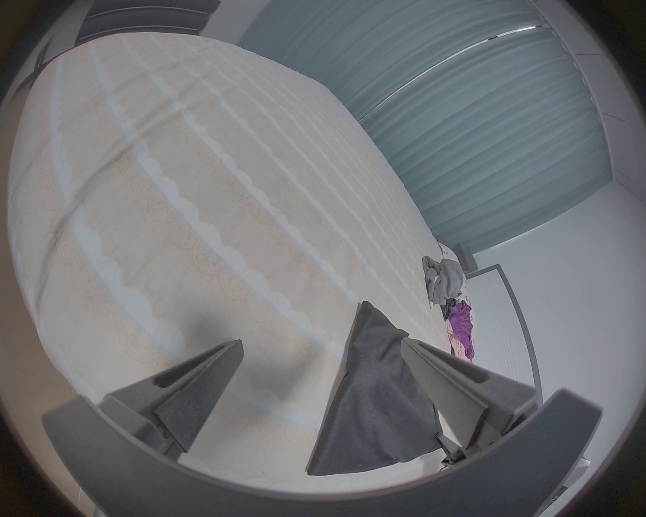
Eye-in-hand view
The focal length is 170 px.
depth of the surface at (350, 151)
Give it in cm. ~48.3 cm
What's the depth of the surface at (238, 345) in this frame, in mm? ~89 mm
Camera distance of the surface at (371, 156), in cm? ~70.7 cm
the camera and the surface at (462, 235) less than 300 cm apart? yes
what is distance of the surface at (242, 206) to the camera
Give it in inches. ~6.3 in
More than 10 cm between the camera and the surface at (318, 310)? yes
